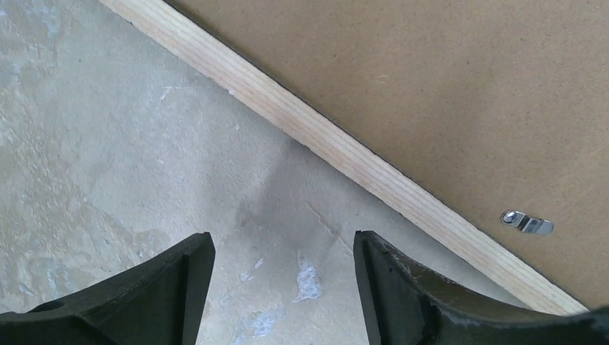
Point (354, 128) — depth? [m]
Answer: 0.149 m
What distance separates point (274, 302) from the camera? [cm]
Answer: 18.3 cm
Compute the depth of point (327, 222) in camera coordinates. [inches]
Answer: 6.7 in
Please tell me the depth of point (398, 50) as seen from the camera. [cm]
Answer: 14.1 cm
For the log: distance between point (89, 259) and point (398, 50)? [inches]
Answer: 7.3 in
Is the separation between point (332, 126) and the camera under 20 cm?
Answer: yep
